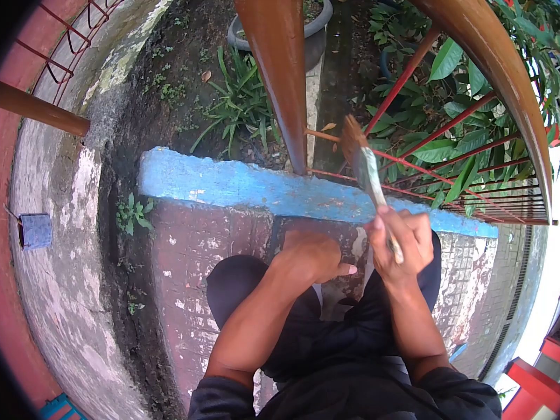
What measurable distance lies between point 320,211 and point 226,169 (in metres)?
0.314

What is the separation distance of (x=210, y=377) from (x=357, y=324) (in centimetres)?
31.8

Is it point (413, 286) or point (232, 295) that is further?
point (232, 295)

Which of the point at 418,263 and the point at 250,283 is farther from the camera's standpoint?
the point at 250,283

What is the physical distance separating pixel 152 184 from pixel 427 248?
613 millimetres

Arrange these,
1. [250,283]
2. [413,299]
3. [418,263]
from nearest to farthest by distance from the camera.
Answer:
[418,263]
[413,299]
[250,283]

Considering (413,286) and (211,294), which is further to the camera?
(211,294)

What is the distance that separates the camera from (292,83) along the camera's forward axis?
18.9cm

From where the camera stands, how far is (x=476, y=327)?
149.4cm

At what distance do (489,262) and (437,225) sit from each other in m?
1.596

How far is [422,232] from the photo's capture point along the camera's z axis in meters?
0.219

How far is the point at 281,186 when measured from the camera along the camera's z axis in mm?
620

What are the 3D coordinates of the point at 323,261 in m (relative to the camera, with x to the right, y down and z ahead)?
(0.056, 0.068, 0.273)

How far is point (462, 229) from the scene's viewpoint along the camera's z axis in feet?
3.384

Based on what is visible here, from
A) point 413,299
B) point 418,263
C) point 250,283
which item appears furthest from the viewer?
point 250,283

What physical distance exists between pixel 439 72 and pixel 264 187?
1.668ft

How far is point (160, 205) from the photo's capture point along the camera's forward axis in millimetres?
570

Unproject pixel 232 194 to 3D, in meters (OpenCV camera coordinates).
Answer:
(-0.129, -0.042, 0.578)

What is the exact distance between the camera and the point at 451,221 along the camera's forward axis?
966 millimetres

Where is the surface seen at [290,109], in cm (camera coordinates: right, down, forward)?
(1.1, -12.4, 24.6)

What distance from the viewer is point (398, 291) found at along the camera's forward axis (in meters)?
0.288

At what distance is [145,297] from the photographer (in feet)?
1.709

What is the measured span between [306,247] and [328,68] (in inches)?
56.04
